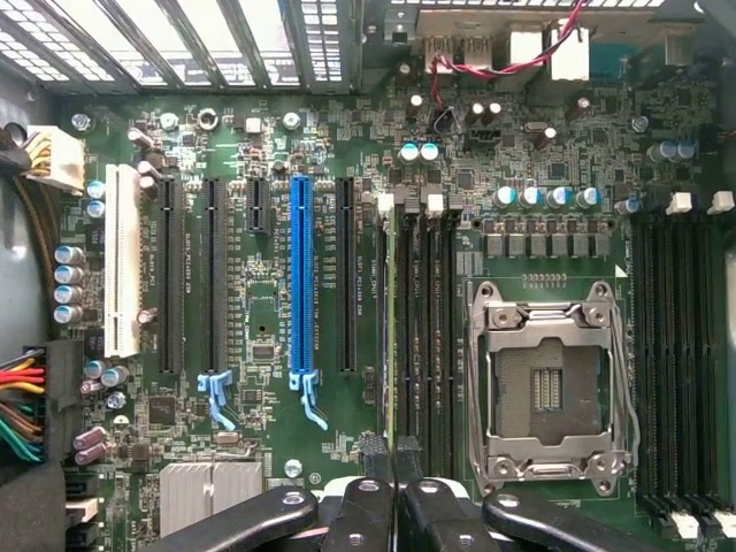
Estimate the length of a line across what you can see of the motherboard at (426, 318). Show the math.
True size ≈ 31.6 cm
Edges: (64, 327), (721, 311)
Apparent size = sqrt((721 - 64)^2 + (327 - 311)^2) = 657 px
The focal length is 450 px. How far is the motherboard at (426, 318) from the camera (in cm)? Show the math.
Distance = focal length * true size / apparent size = 450 * 31.6 / 657 = 21.6 cm
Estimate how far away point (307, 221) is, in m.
0.21
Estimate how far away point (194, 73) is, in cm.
19.9
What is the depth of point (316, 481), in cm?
21.2
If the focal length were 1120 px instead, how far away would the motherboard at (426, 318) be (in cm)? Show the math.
Distance = focal length * true size / apparent size = 1120 * 31.6 / 657 = 53.9 cm
